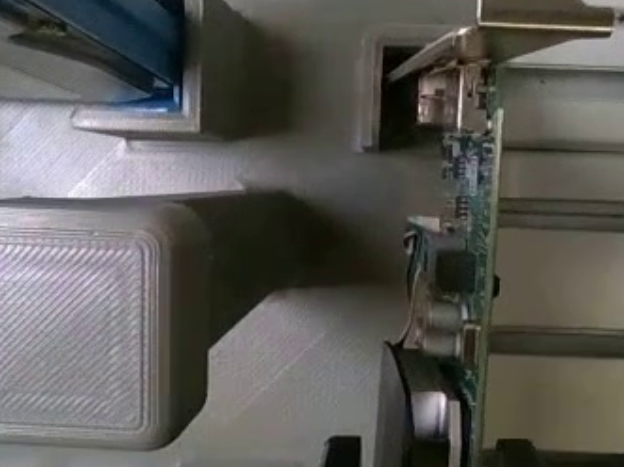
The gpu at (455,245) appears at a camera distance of 16cm.
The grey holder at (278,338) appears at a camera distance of 23cm.
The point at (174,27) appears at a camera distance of 18cm.
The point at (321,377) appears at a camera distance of 23cm.
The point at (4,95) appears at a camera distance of 22cm.
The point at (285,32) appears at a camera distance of 22cm.
